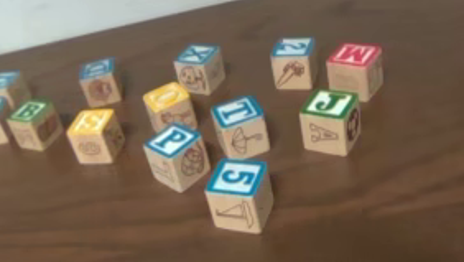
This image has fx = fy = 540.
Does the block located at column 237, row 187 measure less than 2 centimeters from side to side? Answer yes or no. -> No
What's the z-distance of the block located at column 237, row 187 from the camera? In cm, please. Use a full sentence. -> The camera's distance to the block located at column 237, row 187 comes out to 30.3 centimeters.
